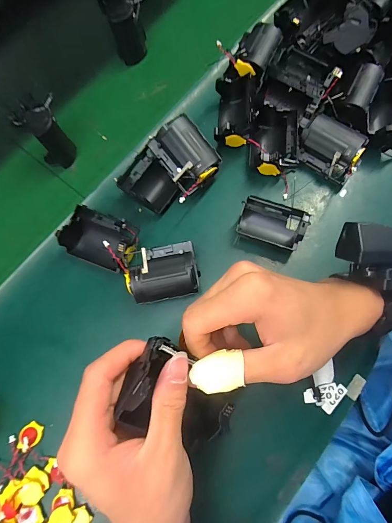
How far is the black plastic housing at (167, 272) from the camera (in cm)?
31.0
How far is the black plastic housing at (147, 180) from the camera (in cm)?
34.1
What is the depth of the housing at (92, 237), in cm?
32.0
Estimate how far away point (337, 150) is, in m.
0.320
